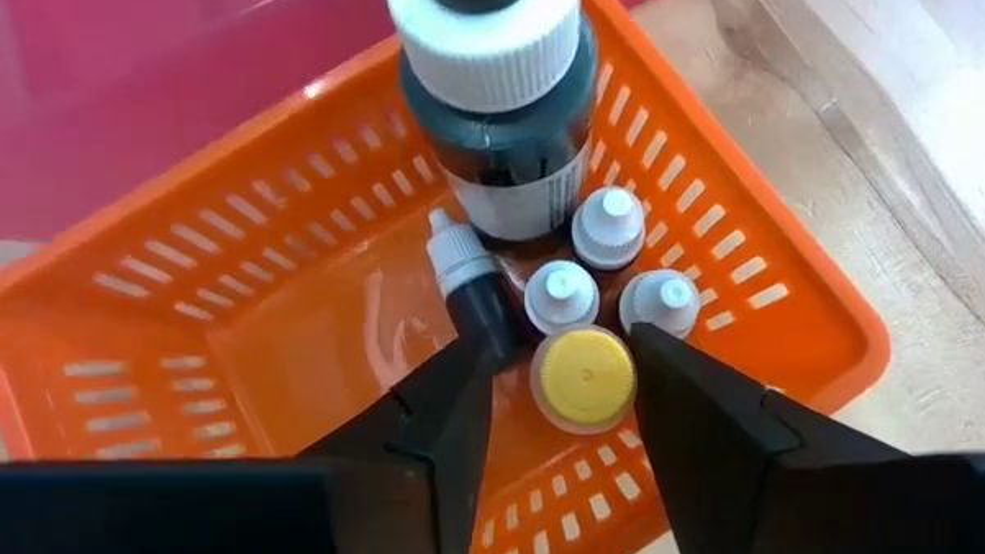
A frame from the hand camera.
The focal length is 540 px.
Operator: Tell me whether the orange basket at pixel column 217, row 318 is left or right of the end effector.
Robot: Pretty sure it's left.
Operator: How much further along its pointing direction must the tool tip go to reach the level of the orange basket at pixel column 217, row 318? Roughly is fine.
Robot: 5 cm in the pointing direction.
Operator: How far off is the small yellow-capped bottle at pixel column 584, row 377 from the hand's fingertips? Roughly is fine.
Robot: My estimate: 2 cm.
